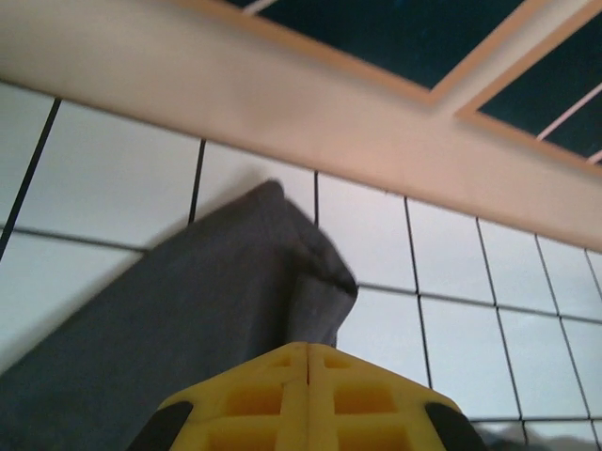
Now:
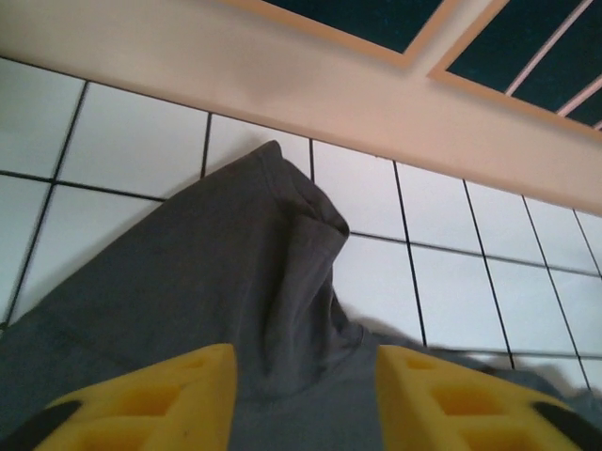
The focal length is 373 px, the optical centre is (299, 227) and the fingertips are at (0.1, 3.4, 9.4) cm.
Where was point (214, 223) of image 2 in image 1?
[204, 280]
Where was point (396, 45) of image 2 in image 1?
[425, 82]
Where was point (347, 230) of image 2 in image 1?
[354, 287]
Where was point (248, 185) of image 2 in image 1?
[245, 232]
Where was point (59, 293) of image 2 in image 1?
[6, 383]
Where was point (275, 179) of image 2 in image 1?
[275, 225]
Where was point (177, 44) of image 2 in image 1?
[168, 66]
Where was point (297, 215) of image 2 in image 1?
[299, 267]
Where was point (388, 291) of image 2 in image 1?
[396, 355]
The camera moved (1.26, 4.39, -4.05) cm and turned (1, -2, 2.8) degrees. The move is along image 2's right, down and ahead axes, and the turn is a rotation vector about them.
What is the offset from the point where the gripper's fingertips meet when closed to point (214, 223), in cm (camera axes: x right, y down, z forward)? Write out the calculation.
In image 1: (204, 280)
Lens distortion: small
With the camera's turn undone = (204, 280) rotated by (-1, 2, -2.8) degrees = (220, 290)
Parallax in y = 290 - 223 = 67 px
Pixels from centre = 290 - 227 = 63 px
Depth = (focal length * move down - pixels from centre * move ahead) / parallax = (373 * 4.39 - 63 * (-4.05)) / 67 = (1637.47 - (-255.15)) / 67 = 1892.62 / 67 = 28.2 cm
Right of the camera = (x - centre x) * depth / focal length = (214 - 299) * 28.2 / 373 = -6.4 cm
Down from the camera = (y - centre y) * depth / focal length = (223 - 227) * 28.2 / 373 = -0.3 cm
Offset = (right, down, depth) - fingertips = (-6.4, -0.3, 28.2) - (0.1, 3.4, 9.4) = (-6.5, -3.7, 18.8) cm
Would the fingertips close on that exact spot? no
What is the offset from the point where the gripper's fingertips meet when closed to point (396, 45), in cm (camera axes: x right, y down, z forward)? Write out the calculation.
In image 1: (425, 82)
Lens distortion: small
With the camera's turn undone = (425, 82) rotated by (-1, 2, -2.8) degrees = (432, 81)
Parallax in x = 432 - 396 = 36 px
Pixels from centre = 432 - 299 = 133 px
Depth = (focal length * move right - pixels from centre * move ahead) / parallax = (373 * 1.26 - 133 * (-4.05)) / 36 = (469.98 - (-538.65)) / 36 = 1008.63 / 36 = 28.0 cm
Right of the camera ≈ 7.4 cm
Down from the camera ≈ -13.9 cm
Offset = (right, down, depth) - fingertips = (7.4, -13.9, 28.0) - (0.1, 3.4, 9.4) = (7.3, -17.3, 18.6) cm
Would the fingertips close on that exact spot? no
